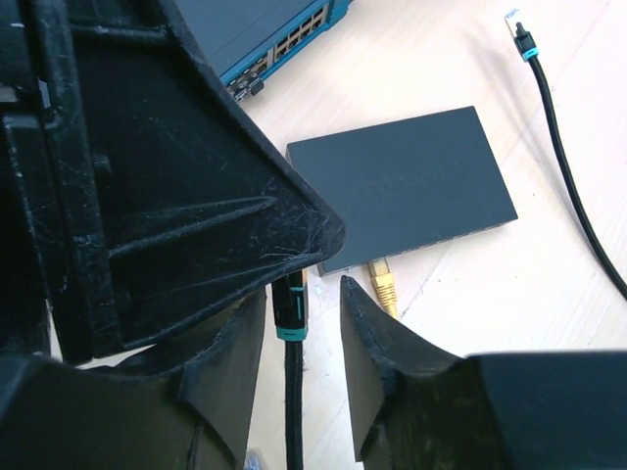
What's the camera depth reading for the spot at 546,329, in mm? Use a full sentence.
Answer: By my estimate, the spot at 546,329 is 302 millimetres from the camera.
I want to know how far the spot at 326,295 is from the camera. (in mm) Tell me briefly.
Answer: The spot at 326,295 is at a depth of 285 millimetres.
How far do you reckon the spot at 231,216 is from the spot at 393,211, in mm? Use a full sentence.
Answer: The estimated distance from the spot at 393,211 to the spot at 231,216 is 201 millimetres.
Between the spot at 546,329 and the spot at 254,297, how far is it, in mm? Use a full sentence.
Answer: The spot at 546,329 lies at a distance from the spot at 254,297 of about 273 millimetres.
what's the gap in depth from the spot at 231,216 to the spot at 372,31
(in mm) Use a full sentence.
Answer: The front-to-back separation from the spot at 231,216 back to the spot at 372,31 is 247 millimetres.
How far from the camera would you say the spot at 136,103 is, in mm? Use a full sentence.
Answer: The range from the camera to the spot at 136,103 is 76 millimetres.
Verify: the spot at 393,211 has smaller depth from the camera than the spot at 254,297.
Answer: Nope
